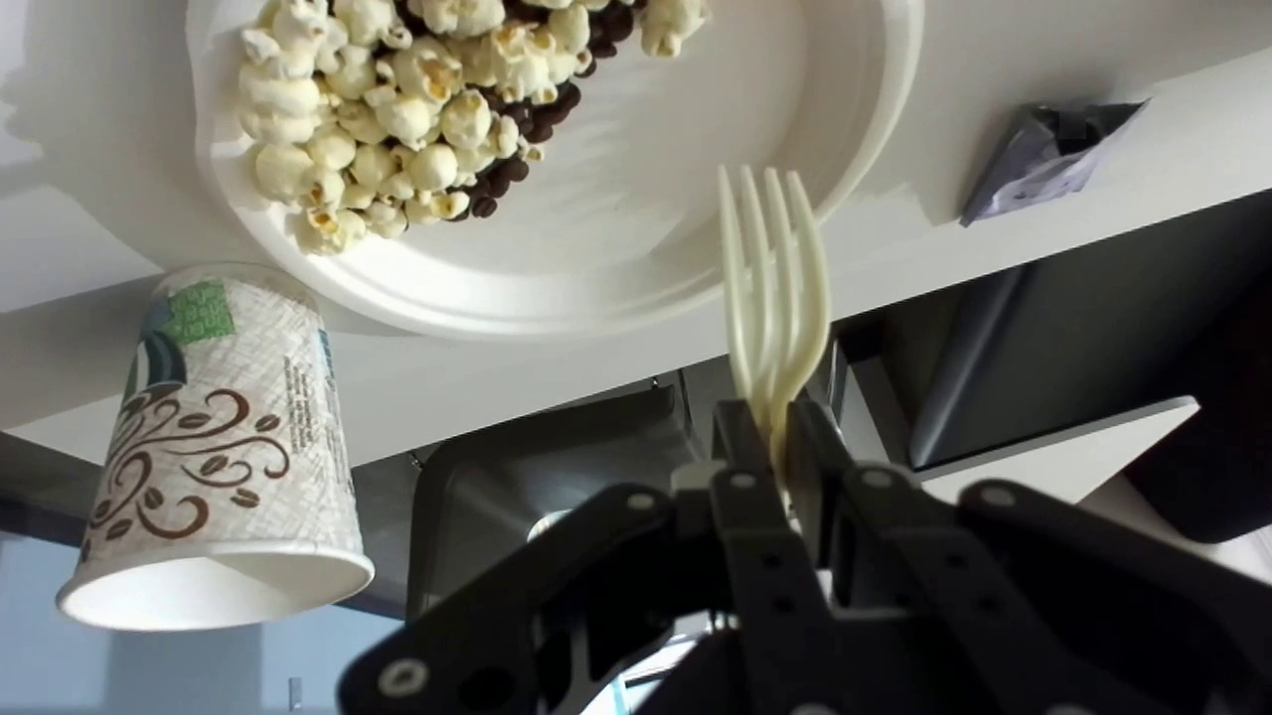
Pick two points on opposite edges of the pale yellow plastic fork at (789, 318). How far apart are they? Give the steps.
Real size ≈ 2.4 cm
Edges: (727, 323), (829, 315)
Size in the image = √((829 - 727)² + (323 - 315)²) = 102 px
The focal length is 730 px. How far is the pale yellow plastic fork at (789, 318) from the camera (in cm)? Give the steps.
Depth = focal length · real size / size in the image = 730 · 2.4 / 102 = 17.2 cm
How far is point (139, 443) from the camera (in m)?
0.225
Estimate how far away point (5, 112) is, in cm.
19.9
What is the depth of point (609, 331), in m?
0.332
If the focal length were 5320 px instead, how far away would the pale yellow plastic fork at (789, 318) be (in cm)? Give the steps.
Depth = focal length · real size / size in the image = 5320 · 2.4 / 102 = 125.2 cm
